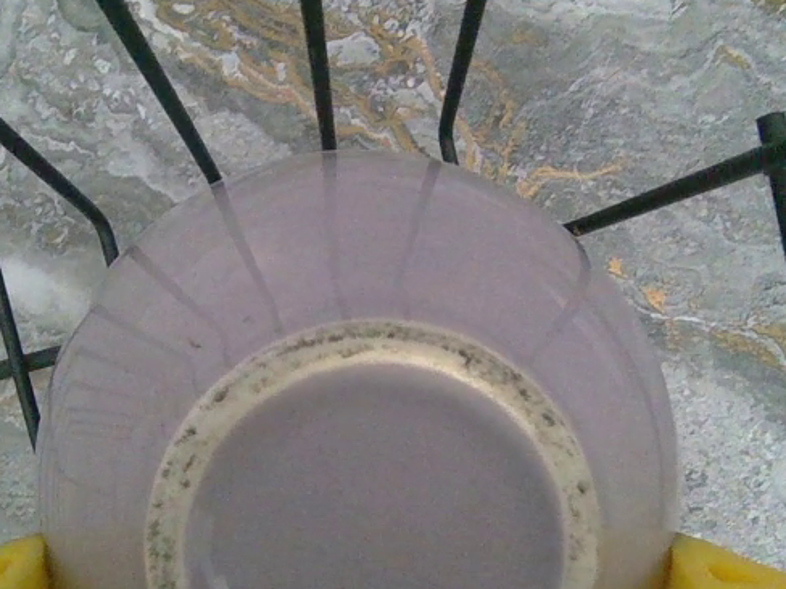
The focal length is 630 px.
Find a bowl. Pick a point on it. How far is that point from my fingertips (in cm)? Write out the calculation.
Where the fingertips would meet: at (355, 584), depth ≈ 9.3 cm
Bowl: at (358, 478), depth ≈ 7.2 cm
Forward = object depth − fingertip depth = 7.2 − 9.3 = -2.1 cm
Right of the fingertips ≈ 0.0 cm
Down from the fingertips ≈ -2.0 cm
Distance = √(forward² + right² + down²) = √((-2.1)² + 0.0² + (-2.0)²) = 2.9 cm
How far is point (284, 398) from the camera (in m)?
0.070
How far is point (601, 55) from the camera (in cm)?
15.7
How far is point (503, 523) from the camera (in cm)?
7.3
